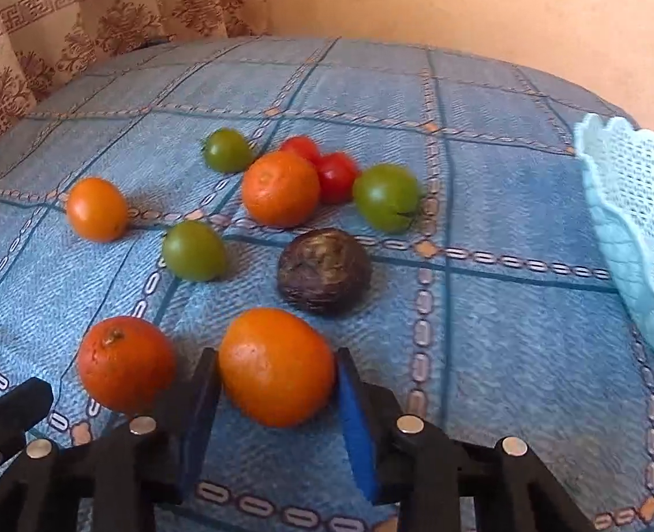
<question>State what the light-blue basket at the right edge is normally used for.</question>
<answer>It is normally used for holding or storing small items.</answer>
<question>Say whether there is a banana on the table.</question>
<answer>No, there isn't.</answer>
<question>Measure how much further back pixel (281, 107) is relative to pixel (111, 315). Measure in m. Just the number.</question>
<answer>0.124</answer>
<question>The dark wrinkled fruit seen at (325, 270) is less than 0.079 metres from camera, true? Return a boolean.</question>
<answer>False</answer>
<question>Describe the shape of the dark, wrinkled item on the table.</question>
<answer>It is roughly round.</answer>
